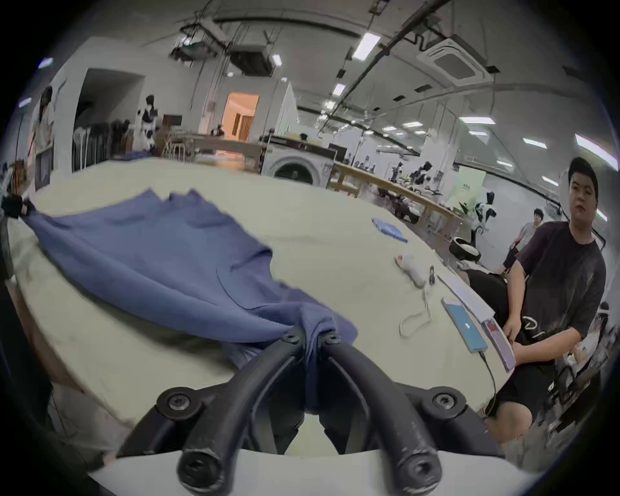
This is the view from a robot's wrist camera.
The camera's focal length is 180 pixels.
- Report the depth value at the surface at x=183, y=321. Give it in cm. Roughly is fine. Spell it out.
- twelve centimetres
- Nearer to camera: the surface at x=211, y=100, or the surface at x=269, y=290?
- the surface at x=269, y=290
- Could you check which is nearer to the camera, the surface at x=367, y=329 or the surface at x=421, y=249?
- the surface at x=367, y=329
- Need to know if the surface at x=224, y=121 is further from the camera than the surface at x=416, y=219. Yes or no?
- yes
- Based on this photo, what's the distance between the surface at x=211, y=100 and the surface at x=224, y=121 (cm)? Roughly is fine. Spell it out.
- ninety-six centimetres
- How far is the surface at x=269, y=290 from the surface at x=183, y=321 (cm)? Roughly is fine. Spell it out.
- thirteen centimetres
